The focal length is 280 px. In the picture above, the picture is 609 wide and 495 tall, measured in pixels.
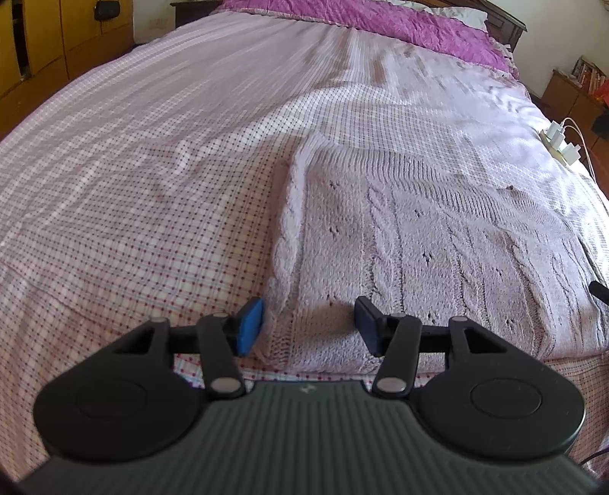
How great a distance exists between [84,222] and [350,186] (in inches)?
9.49

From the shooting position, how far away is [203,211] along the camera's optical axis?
219 mm

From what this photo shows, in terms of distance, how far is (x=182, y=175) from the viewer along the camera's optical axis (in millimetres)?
254

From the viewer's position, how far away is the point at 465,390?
0.053m

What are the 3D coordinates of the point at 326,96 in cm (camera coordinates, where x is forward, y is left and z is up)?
(39.5, -2.7, 21.0)

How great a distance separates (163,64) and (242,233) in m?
0.505

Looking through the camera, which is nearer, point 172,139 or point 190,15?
point 172,139

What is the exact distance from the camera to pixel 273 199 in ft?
0.804

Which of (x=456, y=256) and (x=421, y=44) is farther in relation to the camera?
(x=421, y=44)

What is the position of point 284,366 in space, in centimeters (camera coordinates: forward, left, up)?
(15.0, 1.4, -7.5)

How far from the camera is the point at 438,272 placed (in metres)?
0.207

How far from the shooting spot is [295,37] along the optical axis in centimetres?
75.4

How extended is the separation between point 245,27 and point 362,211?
948 millimetres

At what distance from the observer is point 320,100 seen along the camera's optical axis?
1.268 ft

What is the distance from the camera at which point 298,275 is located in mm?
184

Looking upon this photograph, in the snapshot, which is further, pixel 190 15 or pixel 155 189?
pixel 190 15

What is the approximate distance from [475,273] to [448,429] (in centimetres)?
20.3

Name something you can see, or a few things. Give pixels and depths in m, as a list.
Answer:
- checked bedsheet (133,197): 0.222 m
